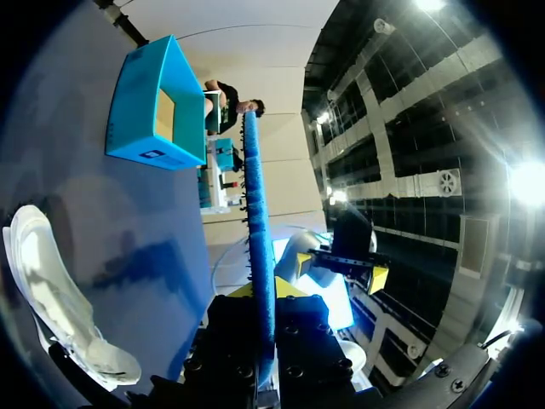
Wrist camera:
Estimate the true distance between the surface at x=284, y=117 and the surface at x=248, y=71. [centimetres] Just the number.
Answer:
96
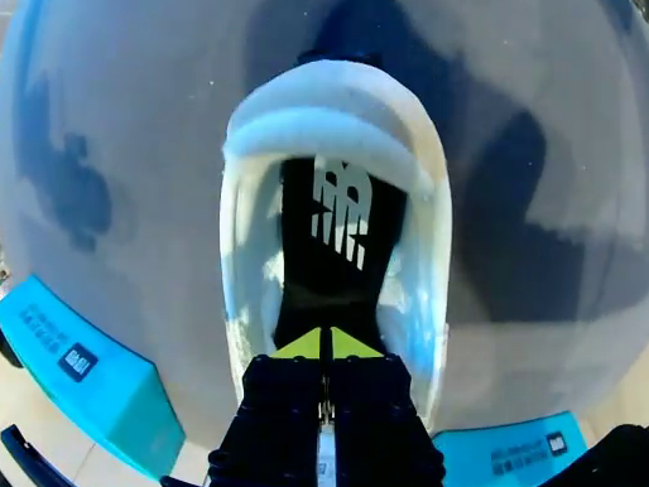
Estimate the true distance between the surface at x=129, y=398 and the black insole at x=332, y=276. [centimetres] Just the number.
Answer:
31
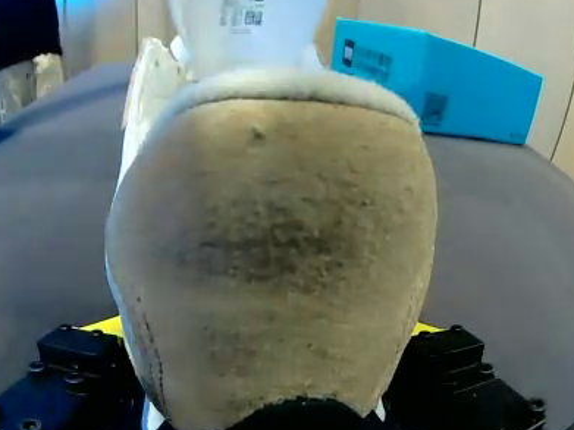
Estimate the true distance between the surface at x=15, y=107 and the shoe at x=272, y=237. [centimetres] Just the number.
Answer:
107
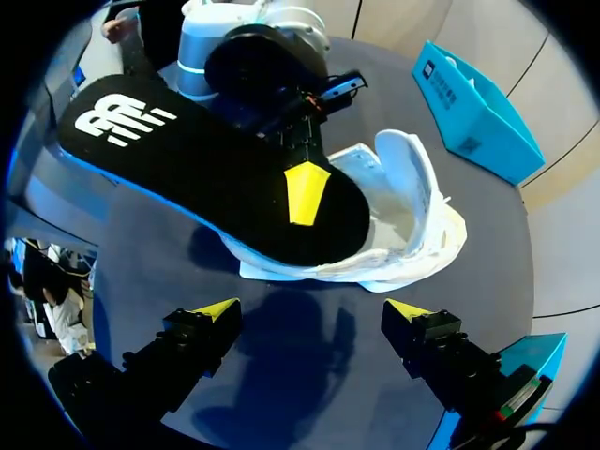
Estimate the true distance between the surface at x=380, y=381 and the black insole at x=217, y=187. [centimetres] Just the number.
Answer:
27
